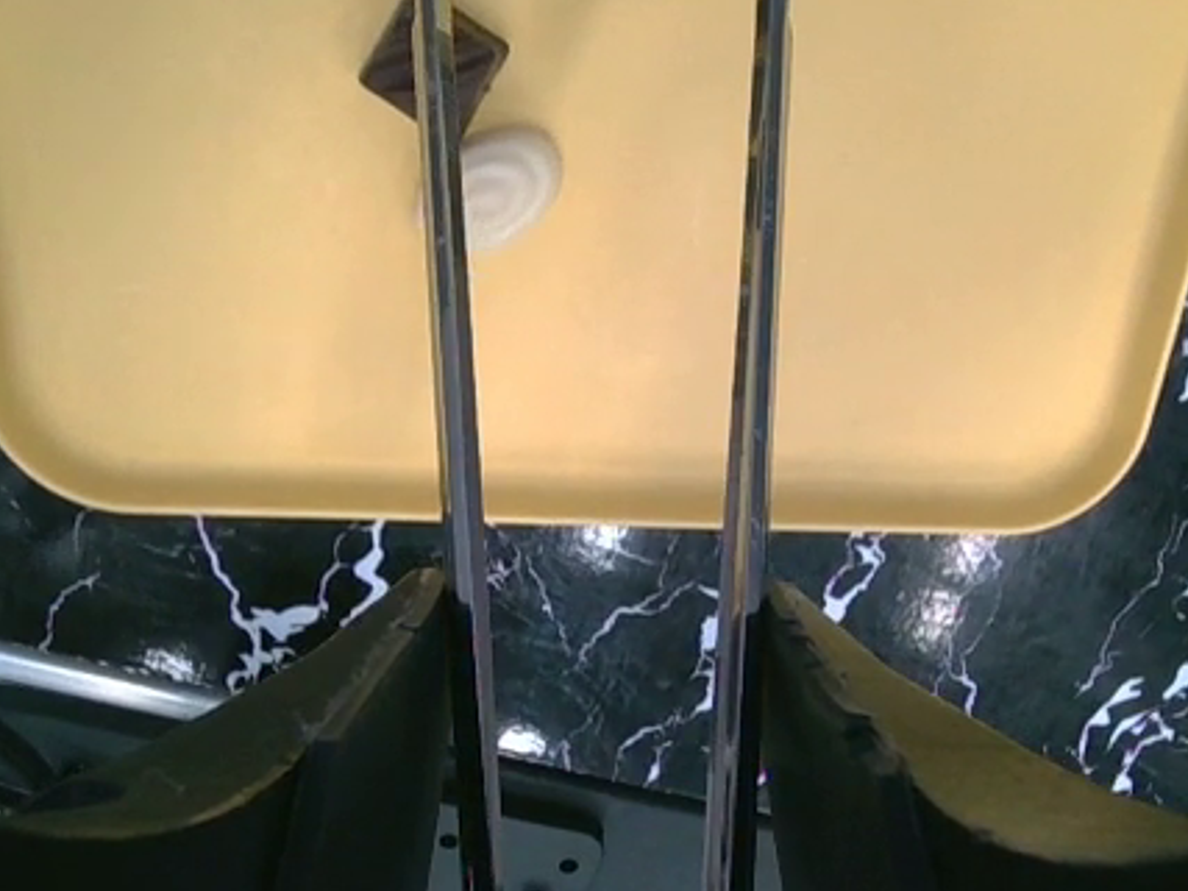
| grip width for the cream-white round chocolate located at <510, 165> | 23 millimetres |
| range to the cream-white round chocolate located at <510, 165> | 256 millimetres |
